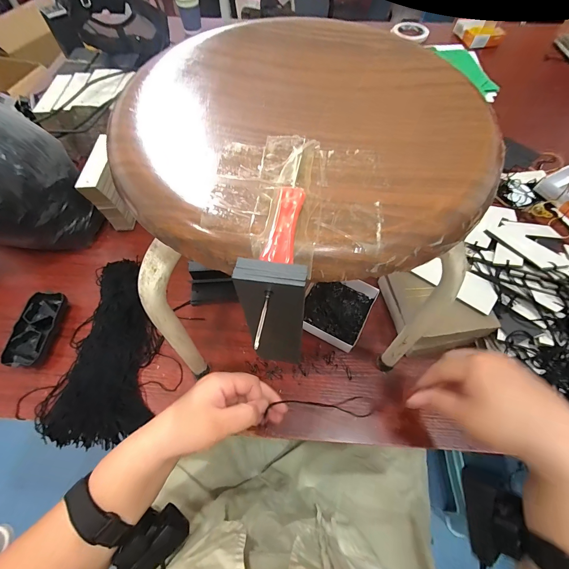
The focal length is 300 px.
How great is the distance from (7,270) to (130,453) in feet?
1.470

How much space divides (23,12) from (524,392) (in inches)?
117.71

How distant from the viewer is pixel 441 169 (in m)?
0.191

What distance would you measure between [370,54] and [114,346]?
0.455m

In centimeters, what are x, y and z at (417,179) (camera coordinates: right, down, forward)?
(8.4, -6.6, 18.8)

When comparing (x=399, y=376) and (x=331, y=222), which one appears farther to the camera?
(x=399, y=376)

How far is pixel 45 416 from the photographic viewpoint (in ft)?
1.278

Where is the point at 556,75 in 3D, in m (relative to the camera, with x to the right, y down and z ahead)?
(0.764, -0.587, 0.835)

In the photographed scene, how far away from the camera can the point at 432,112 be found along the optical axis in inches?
8.77

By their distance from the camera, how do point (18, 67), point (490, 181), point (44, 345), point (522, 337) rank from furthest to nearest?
point (18, 67) > point (44, 345) > point (522, 337) > point (490, 181)

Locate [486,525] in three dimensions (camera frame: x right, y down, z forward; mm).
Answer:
(172, 206, 254)

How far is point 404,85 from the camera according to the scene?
24.2 centimetres

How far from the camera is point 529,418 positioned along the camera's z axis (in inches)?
8.73

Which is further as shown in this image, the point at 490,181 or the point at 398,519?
the point at 398,519

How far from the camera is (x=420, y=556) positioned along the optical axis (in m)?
0.418

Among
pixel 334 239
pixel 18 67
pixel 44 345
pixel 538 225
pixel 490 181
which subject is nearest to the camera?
pixel 334 239

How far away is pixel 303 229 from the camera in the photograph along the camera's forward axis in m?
0.162

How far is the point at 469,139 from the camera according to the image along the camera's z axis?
0.202 m

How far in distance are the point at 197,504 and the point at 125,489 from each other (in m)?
0.227

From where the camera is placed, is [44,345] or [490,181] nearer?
[490,181]

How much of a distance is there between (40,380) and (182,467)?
0.246 m

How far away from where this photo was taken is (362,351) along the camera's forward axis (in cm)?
43.1

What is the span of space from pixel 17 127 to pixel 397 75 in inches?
19.25
